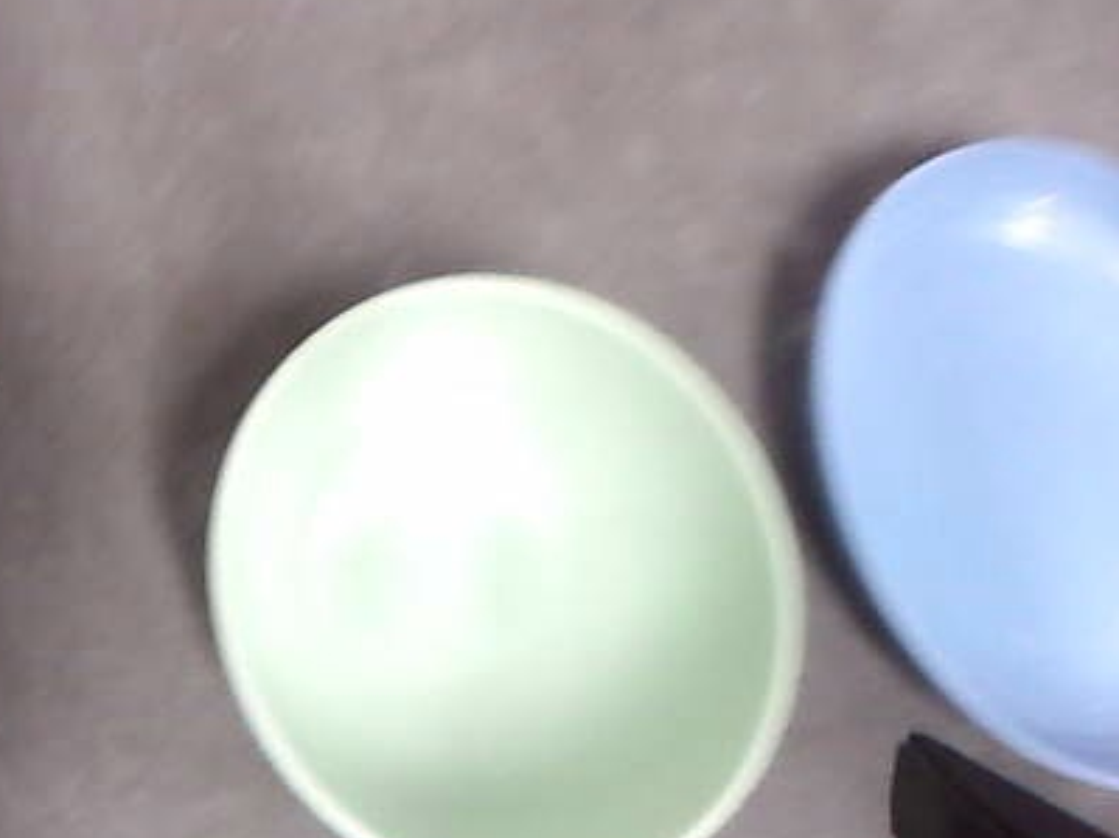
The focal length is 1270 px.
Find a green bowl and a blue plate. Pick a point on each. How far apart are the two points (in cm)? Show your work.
Green bowl: at (503, 556), depth ≈ 33.3 cm
Blue plate: at (1058, 379), depth ≈ 40.6 cm
Difference across the image ≈ 18.7 cm
Depth difference = 40.6 − 33.3 = 7.3 cm
Straight-line distance = √(difference across the image² + depth difference²) = √(18.7² + 7.3²) = 20.1 cm
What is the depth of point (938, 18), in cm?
44.1
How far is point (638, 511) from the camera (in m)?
0.326
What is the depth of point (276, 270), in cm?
33.5
